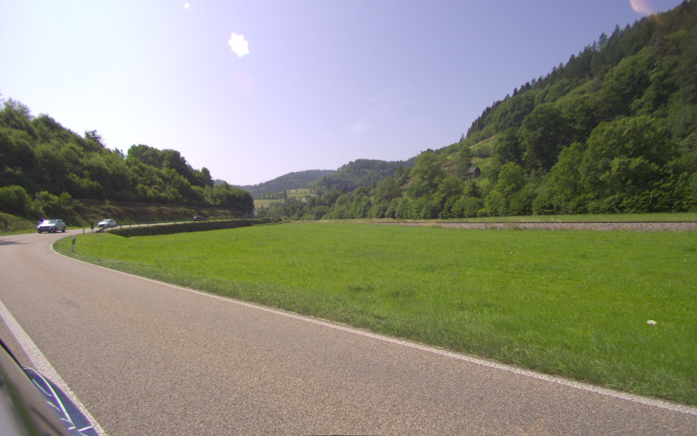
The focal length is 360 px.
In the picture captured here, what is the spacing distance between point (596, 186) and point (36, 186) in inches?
4384

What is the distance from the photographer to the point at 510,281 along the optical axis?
11.4 metres

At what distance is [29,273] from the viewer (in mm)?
11262

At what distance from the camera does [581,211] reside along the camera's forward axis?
71.7m

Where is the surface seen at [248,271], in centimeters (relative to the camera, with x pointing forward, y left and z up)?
(1503, 394, -223)

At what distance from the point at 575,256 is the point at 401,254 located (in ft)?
27.6

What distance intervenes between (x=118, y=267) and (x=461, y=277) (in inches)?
460

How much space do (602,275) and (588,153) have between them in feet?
231

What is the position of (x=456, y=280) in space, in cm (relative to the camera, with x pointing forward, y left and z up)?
(1198, -375, -205)

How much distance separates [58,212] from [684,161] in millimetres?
114681

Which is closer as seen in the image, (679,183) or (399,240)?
(399,240)

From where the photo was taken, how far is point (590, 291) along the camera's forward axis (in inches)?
382

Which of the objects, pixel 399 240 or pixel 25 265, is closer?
pixel 25 265

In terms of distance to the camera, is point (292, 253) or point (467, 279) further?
point (292, 253)

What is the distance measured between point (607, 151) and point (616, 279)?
223 ft

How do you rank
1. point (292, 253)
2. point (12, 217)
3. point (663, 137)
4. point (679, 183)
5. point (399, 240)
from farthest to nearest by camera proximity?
point (663, 137) → point (679, 183) → point (12, 217) → point (399, 240) → point (292, 253)

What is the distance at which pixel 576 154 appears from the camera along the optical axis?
75.7 m

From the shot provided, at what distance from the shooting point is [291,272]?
1557 cm

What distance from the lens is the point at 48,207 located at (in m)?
63.5

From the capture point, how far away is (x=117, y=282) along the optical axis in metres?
9.36

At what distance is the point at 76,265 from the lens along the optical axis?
13597mm

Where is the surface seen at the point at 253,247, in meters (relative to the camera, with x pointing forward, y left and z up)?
(35.34, 8.72, -2.95)

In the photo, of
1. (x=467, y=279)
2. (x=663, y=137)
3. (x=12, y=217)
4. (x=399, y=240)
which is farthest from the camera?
(x=663, y=137)
